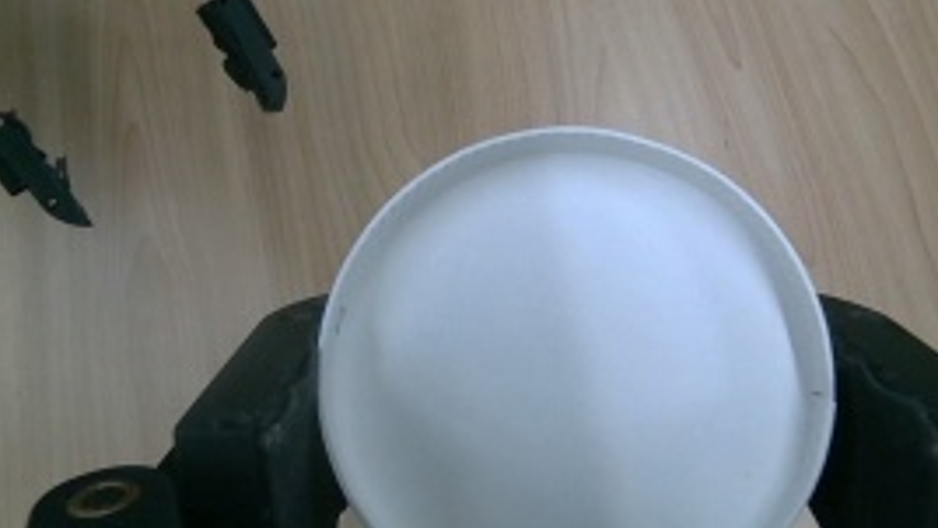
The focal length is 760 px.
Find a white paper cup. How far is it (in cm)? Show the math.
Position in the image: (575, 354)
Endpoints: (323, 382), (831, 382)
Size in pixels = 831 - 323 = 508 px
Real size: about 5.4 cm
Distance = focal length * real size / size in pixels = 760 * 5.4 / 508 = 8.1 cm
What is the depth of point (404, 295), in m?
0.085
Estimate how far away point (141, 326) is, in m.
0.337
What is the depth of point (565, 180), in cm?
8.6
